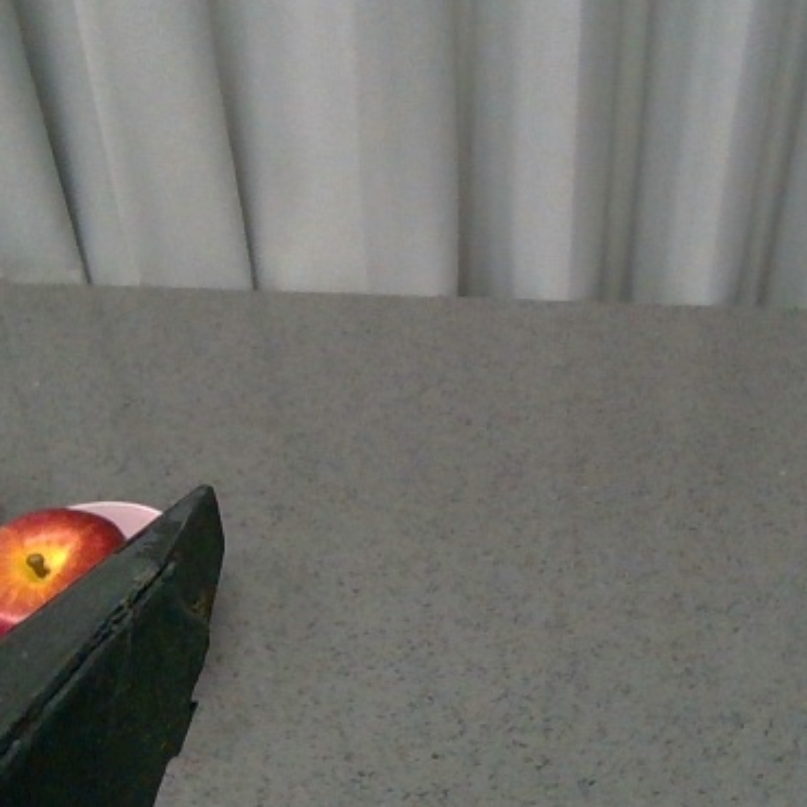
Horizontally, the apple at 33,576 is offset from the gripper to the left.
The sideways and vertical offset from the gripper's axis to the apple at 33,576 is 0.198 meters left and 0.204 meters down.
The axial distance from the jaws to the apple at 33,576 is 0.179 meters.
